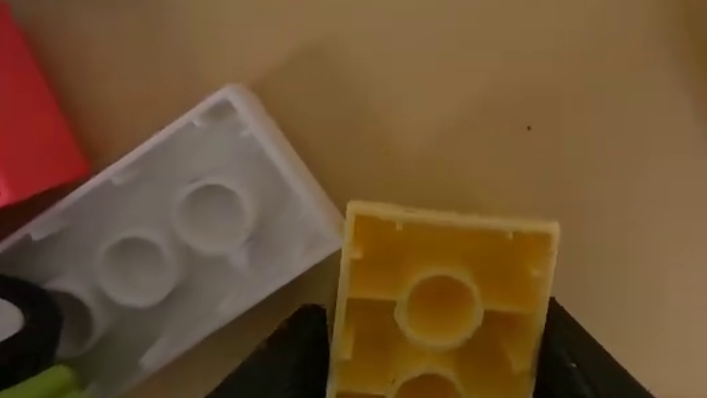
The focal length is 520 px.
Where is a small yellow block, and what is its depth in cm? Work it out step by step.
Location: (444, 248)
Endpoints: (334, 327), (537, 349)
Size in pixels = √((537 − 334)² + (349 − 327)²) = 204 px
Physical size ≈ 3.1 cm
Depth = focal length × physical size / size in pixels = 520 × 3.1 / 204 = 7.9 cm
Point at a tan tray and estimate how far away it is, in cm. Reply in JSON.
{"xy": [521, 16], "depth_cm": 9.5}
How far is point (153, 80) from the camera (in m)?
0.10
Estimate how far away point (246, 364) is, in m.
0.07
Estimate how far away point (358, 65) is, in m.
0.10
